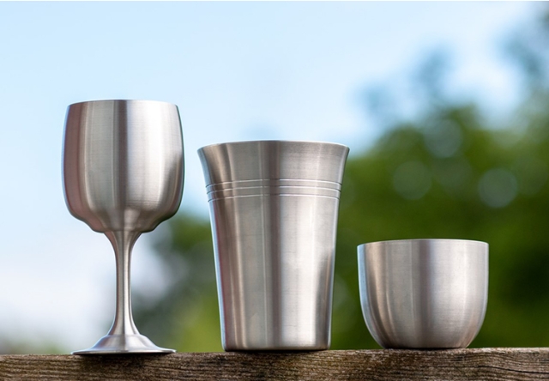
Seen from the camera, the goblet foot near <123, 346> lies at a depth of 62.2 cm.
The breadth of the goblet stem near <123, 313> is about 0.8 cm.
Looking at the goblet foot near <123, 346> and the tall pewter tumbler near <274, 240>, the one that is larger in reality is the tall pewter tumbler.
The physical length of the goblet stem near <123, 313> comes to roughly 6.8 cm.
